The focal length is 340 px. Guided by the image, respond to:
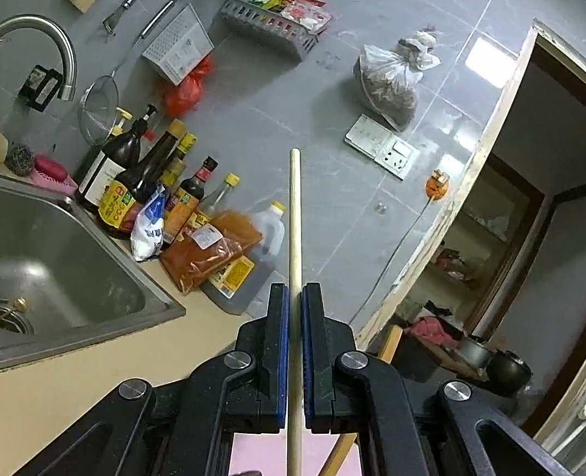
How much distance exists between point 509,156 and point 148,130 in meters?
2.156

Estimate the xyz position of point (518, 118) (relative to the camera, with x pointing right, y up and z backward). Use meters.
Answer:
(1.349, 0.676, -1.583)

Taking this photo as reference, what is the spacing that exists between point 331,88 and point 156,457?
0.853 metres

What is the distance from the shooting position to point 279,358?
8.4 cm

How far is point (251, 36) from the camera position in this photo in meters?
0.786

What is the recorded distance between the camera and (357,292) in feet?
2.499

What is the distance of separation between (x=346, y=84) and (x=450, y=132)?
0.291m

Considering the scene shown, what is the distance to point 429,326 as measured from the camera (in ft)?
5.682

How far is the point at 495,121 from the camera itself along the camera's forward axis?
0.743 metres

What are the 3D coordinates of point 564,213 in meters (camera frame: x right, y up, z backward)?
(1.627, 0.100, -1.538)

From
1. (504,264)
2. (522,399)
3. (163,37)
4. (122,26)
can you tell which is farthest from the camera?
(504,264)

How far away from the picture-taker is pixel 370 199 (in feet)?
2.505

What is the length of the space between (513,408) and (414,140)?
117.2 cm

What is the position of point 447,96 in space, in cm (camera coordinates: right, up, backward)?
(40.4, 35.7, -75.2)

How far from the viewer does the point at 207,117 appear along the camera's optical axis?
2.684ft

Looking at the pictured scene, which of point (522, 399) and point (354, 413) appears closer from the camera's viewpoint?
point (354, 413)

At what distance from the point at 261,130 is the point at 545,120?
1652mm

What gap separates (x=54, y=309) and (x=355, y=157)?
72.1 centimetres

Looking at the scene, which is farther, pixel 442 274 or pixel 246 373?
pixel 442 274

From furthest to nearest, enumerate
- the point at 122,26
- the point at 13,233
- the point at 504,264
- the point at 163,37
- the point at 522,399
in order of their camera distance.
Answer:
the point at 504,264, the point at 522,399, the point at 163,37, the point at 122,26, the point at 13,233

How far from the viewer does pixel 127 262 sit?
55.5 cm

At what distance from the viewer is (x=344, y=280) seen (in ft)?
2.506

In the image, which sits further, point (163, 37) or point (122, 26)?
point (163, 37)
